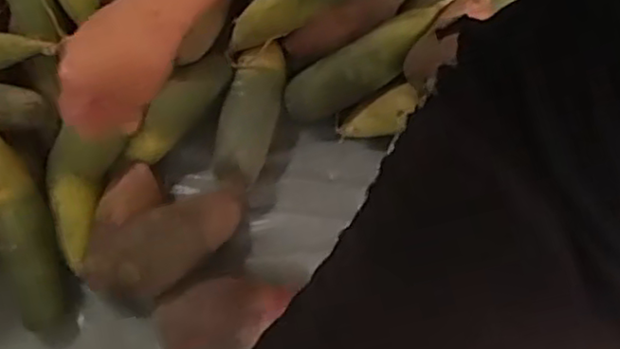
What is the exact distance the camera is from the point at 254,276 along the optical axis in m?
0.70

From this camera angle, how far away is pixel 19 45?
27.69 inches

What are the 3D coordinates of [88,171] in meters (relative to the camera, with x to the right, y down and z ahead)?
(-0.230, -0.003, 0.686)

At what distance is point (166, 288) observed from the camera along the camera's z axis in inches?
25.01

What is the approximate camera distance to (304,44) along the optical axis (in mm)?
745

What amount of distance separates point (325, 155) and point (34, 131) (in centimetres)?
31.8

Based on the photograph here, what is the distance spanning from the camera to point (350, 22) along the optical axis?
744 millimetres

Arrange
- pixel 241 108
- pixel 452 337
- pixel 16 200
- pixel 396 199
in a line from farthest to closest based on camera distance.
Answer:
pixel 241 108 > pixel 16 200 > pixel 396 199 > pixel 452 337

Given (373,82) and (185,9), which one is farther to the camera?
(373,82)

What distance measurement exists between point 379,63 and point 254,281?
268 mm

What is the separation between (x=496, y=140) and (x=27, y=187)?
486 mm

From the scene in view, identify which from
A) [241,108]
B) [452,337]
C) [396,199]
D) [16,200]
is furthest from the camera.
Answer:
[241,108]

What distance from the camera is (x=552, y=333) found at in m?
0.32

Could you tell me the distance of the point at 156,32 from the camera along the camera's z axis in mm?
407

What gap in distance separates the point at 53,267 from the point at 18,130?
15.1 cm

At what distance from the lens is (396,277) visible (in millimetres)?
332

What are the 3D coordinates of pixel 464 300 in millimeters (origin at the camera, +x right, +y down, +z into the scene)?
(76, 62, 325)

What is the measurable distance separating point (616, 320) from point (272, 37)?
0.49 meters

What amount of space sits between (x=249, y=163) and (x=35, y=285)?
0.25 metres

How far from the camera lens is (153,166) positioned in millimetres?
736

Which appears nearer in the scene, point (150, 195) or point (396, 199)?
point (396, 199)

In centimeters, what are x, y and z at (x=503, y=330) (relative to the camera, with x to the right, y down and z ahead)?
(9.4, 7.5, 31.9)
